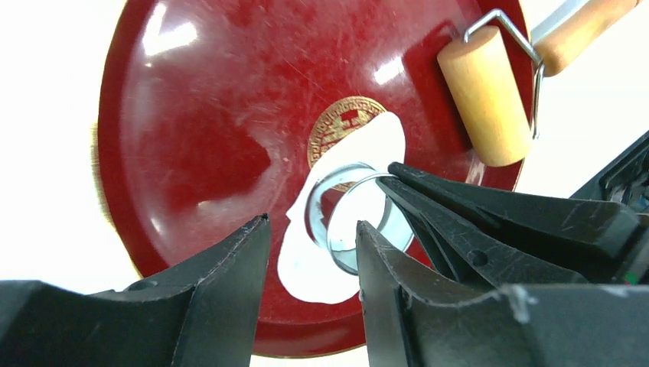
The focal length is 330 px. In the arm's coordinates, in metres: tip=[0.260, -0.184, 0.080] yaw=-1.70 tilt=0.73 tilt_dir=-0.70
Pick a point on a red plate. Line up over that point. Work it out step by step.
Red plate: at (228, 69)
Going straight down, the gripper lands at: (267, 184)
Error right in the image ≈ -0.019 m
Error up in the image ≈ 0.070 m
Image right, in the arm's axes = (cos(yaw), sin(yaw)) = (cos(-1.70), sin(-1.70)) = (-0.129, -0.992)
Image up, in the arm's axes = (-sin(yaw), cos(yaw)) = (0.992, -0.129)
Move = error right * image right + error up * image up = -0.019 * (-0.129, -0.992) + 0.070 * (0.992, -0.129) = (0.072, 0.010) m
Target = tip + move = (0.260, -0.184) + (0.072, 0.010) = (0.332, -0.174) m
Length of the move = sqrt(0.072^2 + 0.010^2) = 0.073 m
Already lined up (within 0.02 m)? 0.073 >= 0.02, so no
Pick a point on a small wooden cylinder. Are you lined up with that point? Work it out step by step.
Small wooden cylinder: at (474, 61)
Going straight down, the gripper lands at: (267, 184)
Error right in the image ≈ 0.128 m
Error up in the image ≈ 0.077 m
Image right, in the arm's axes = (cos(yaw), sin(yaw)) = (cos(-1.70), sin(-1.70)) = (-0.129, -0.992)
Image up, in the arm's axes = (-sin(yaw), cos(yaw)) = (0.992, -0.129)
Move = error right * image right + error up * image up = 0.128 * (-0.129, -0.992) + 0.077 * (0.992, -0.129) = (0.060, -0.137) m
Target = tip + move = (0.260, -0.184) + (0.060, -0.137) = (0.320, -0.321) m
Length of the move = sqrt(0.060^2 + (-0.137)^2) = 0.150 m
Lined up (within 0.02 m)? 0.150 >= 0.02, so no
